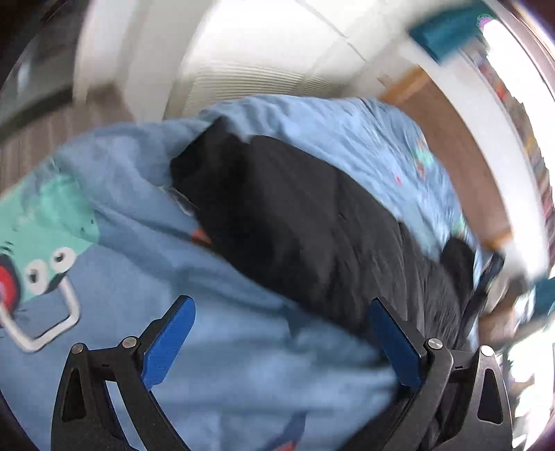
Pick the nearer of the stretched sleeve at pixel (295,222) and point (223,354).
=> point (223,354)
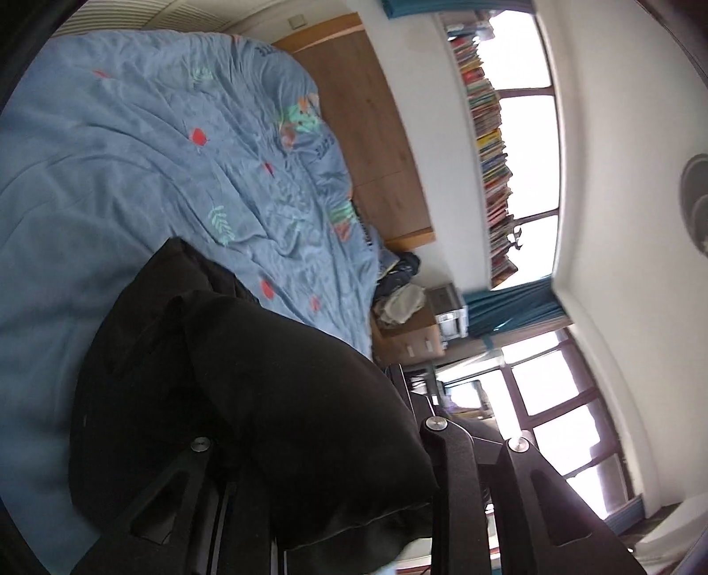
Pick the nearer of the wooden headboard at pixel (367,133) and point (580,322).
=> the wooden headboard at pixel (367,133)
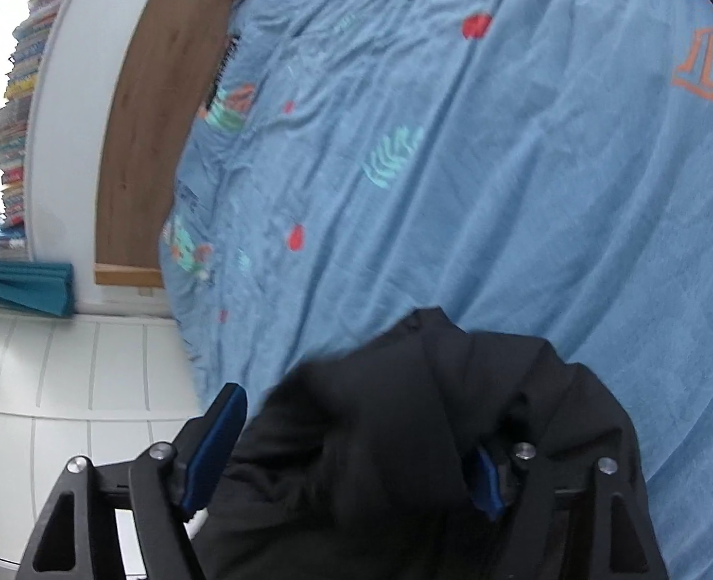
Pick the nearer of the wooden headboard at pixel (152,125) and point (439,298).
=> point (439,298)
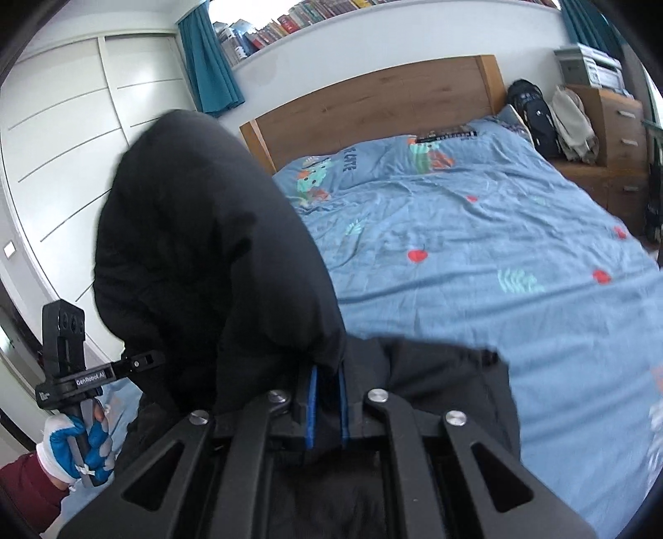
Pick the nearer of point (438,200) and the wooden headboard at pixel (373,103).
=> point (438,200)
